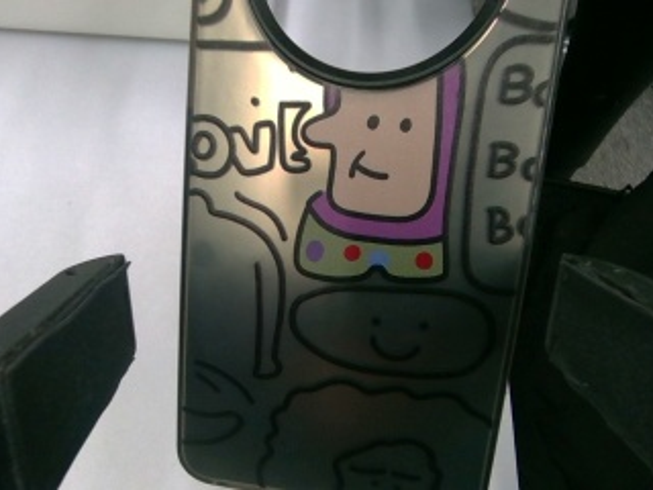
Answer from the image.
Find the depth of the case @ (341, 358). In m, please. Digits only.
0.109
Tell me how far it is between the case @ (341, 358) and the point at (613, 276). In m, please. Digits only.
0.059
For this image, determine the depth of the point at (237, 311). In m, please. Digits only.
0.108
From where the camera stands, is the point at (298, 384) or the point at (613, 276) closer?
point at (613, 276)
Which is nearer in depth, the point at (621, 354) or the point at (368, 158)?
point at (621, 354)
How much is the distance from the point at (368, 158) to the point at (113, 31), in m? Digits only.
0.202
